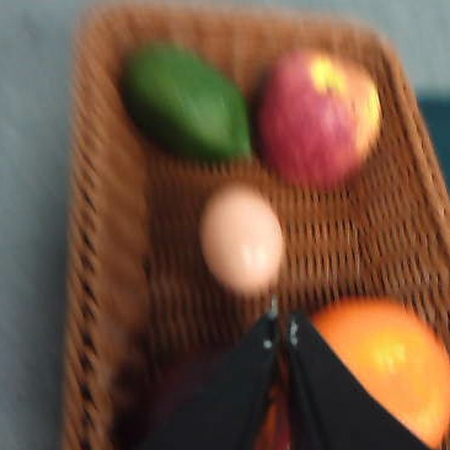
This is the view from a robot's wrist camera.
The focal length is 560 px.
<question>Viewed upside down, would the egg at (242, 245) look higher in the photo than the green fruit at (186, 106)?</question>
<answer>Yes</answer>
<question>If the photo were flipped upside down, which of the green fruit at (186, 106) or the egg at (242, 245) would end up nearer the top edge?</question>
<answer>The egg</answer>
